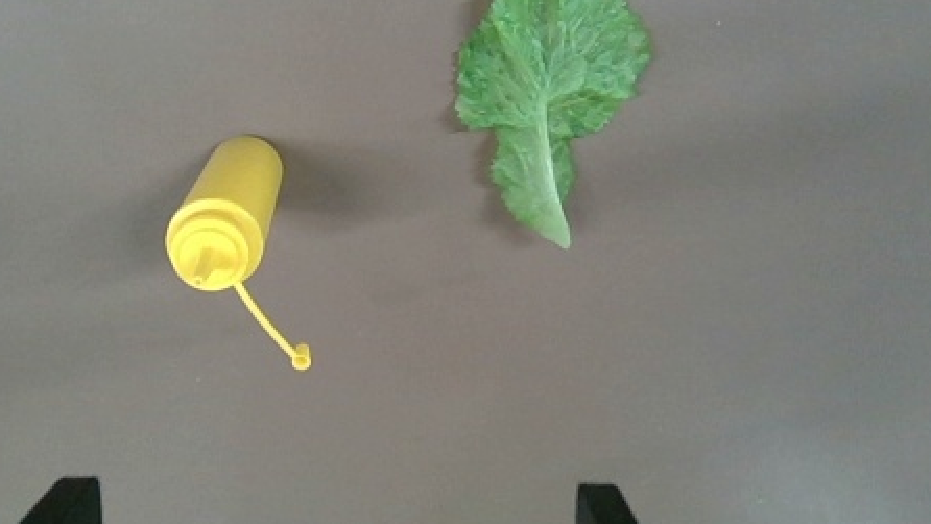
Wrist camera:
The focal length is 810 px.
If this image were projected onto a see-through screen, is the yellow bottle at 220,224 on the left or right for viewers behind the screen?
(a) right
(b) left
(a) right

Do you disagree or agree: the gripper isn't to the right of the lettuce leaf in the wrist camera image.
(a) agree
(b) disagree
(a) agree

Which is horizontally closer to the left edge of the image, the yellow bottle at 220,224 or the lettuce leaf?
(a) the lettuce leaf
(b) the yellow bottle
(b) the yellow bottle

